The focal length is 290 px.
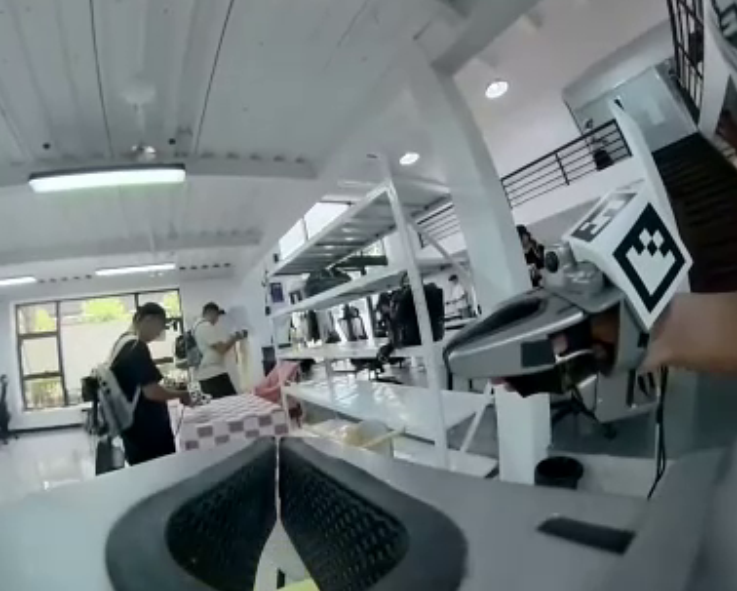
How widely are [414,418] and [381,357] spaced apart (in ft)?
1.350

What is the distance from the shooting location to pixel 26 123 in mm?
907

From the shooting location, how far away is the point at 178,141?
1845 mm

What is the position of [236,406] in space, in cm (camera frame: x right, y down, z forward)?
(-83.8, 75.8, 174.2)

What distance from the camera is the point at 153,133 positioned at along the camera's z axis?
1.645 m

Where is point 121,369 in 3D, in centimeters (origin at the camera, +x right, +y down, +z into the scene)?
(-125.6, 41.0, 114.8)

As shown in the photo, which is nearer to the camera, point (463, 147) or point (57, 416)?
point (463, 147)

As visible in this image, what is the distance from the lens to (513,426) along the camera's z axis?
152.9 centimetres

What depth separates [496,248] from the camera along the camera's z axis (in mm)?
1559

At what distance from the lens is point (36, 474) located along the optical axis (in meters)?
1.490

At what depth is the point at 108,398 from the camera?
1.073 metres

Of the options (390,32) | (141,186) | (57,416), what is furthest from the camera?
(57,416)

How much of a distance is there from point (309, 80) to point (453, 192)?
4.123ft

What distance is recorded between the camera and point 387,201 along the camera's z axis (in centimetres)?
175.2

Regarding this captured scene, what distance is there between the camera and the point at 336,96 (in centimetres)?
202.3

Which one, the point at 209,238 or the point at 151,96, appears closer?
the point at 151,96

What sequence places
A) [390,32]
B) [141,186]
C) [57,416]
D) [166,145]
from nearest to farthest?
[390,32] < [166,145] < [141,186] < [57,416]

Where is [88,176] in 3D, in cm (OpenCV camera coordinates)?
(-183.6, -85.1, 131.1)

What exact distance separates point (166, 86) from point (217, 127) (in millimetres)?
569

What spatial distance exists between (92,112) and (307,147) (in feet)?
6.039

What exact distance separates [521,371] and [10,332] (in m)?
6.402

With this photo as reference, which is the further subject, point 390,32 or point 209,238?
point 209,238

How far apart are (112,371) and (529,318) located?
1743 millimetres
